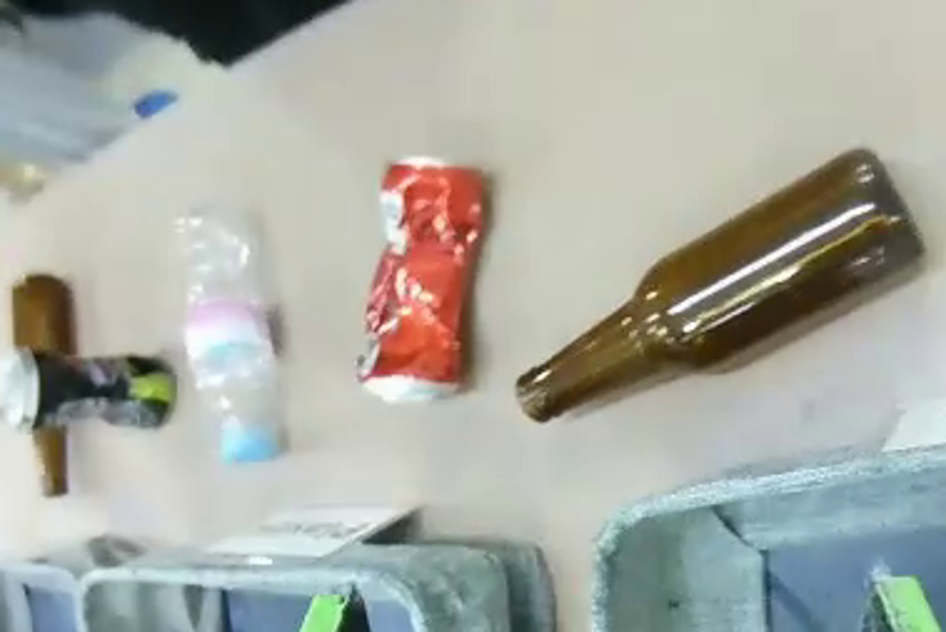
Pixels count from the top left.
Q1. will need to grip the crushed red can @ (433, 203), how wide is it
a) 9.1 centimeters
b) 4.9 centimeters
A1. b)

